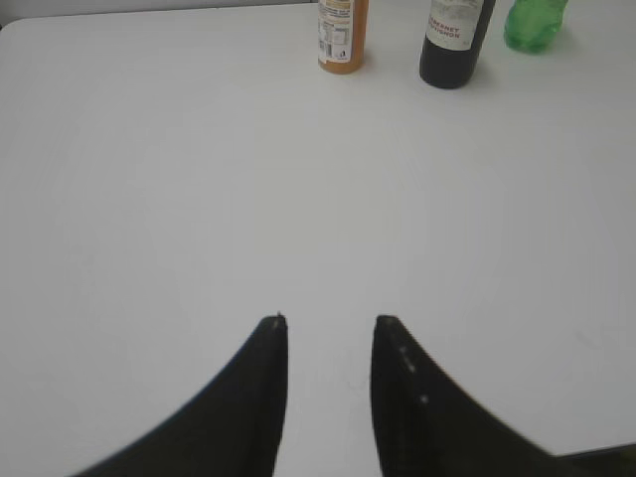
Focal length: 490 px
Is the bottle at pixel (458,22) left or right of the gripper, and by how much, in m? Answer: 0.11 metres right
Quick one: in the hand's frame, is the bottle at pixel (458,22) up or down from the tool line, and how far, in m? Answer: 0.09 metres up
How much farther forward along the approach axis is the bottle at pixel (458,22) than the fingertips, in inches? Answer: Around 14 inches
